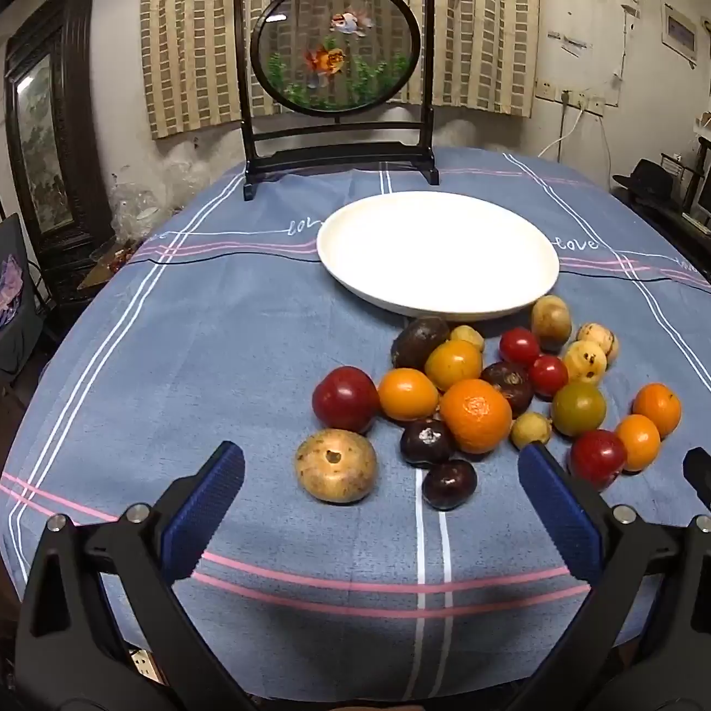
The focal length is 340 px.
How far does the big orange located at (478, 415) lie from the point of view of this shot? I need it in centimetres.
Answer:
about 17.8 centimetres
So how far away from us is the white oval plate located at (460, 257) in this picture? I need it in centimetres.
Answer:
about 35.5 centimetres
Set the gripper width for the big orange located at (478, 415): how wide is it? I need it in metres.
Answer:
about 0.036 metres
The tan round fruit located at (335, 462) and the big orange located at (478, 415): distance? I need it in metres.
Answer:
about 0.082 metres
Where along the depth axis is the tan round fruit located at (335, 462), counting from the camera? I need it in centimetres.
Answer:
about 17.3 centimetres
